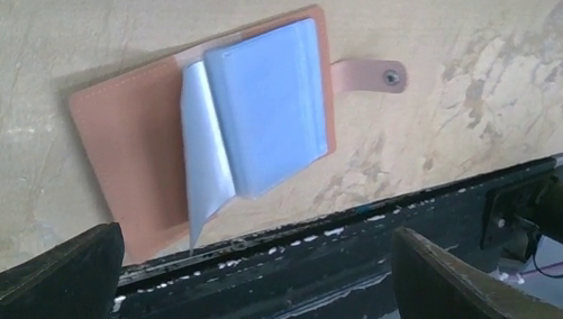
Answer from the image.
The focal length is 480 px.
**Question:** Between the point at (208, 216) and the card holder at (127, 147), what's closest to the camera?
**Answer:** the card holder at (127, 147)

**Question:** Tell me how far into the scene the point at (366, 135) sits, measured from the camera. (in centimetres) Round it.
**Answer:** about 36 centimetres

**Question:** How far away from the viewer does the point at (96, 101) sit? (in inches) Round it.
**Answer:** about 9 inches

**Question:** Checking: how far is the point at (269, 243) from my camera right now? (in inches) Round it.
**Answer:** about 14 inches

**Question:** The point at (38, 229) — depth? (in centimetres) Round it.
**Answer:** about 25 centimetres

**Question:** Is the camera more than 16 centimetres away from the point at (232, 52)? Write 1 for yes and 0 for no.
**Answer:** 1

